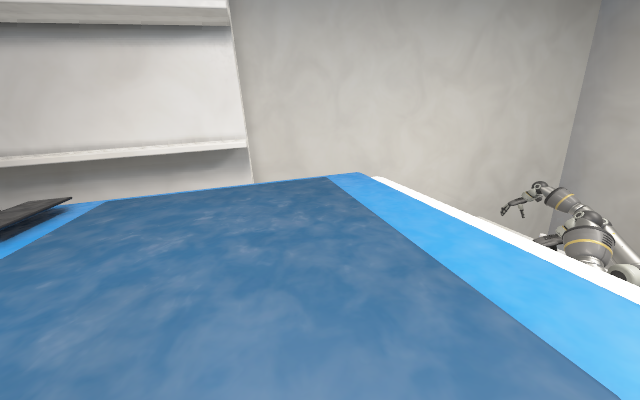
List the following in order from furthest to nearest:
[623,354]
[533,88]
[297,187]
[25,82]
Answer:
[533,88]
[25,82]
[297,187]
[623,354]

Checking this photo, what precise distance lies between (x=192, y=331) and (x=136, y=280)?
0.443 ft

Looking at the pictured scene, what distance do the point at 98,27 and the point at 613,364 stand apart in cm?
201.4

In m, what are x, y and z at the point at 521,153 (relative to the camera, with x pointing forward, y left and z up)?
(2.654, -2.068, 0.477)

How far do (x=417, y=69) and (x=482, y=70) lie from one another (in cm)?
64.9

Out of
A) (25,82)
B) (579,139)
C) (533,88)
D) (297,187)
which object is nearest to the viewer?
(297,187)

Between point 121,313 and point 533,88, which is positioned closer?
point 121,313

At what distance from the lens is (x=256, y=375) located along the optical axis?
0.602 ft

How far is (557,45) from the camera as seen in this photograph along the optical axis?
2.399 metres

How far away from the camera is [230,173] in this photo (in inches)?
65.60

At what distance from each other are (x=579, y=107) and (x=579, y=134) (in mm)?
286

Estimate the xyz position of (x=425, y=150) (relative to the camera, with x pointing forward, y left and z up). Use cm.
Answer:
(237.3, -96.8, 45.4)

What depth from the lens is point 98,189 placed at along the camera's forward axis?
4.958 feet

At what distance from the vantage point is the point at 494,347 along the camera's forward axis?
19.4cm

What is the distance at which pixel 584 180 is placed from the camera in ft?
9.271

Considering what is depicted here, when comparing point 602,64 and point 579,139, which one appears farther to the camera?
point 579,139

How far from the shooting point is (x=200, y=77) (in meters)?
1.477

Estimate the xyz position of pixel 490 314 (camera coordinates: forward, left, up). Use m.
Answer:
(0.225, -0.148, -0.100)

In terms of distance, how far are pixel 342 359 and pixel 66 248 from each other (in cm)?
46.5

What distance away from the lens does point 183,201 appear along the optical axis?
0.615 metres

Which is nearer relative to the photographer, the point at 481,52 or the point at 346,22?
the point at 346,22

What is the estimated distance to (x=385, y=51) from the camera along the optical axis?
203.7 cm

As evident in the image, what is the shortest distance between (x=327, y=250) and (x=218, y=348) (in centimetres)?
17.6
